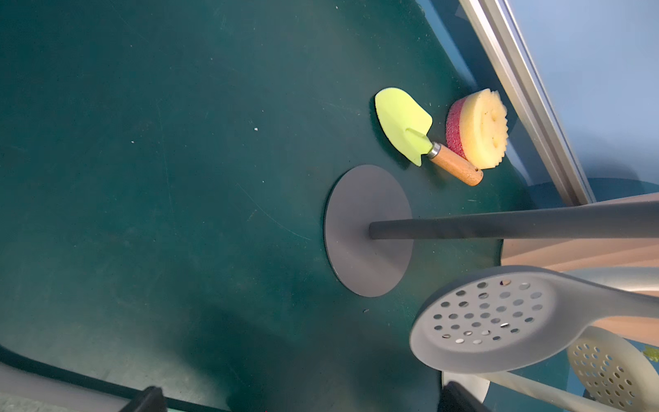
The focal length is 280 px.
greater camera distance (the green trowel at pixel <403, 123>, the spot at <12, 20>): green trowel at pixel <403, 123>
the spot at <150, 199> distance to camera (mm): 186
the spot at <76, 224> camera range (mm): 159
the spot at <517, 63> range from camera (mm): 380
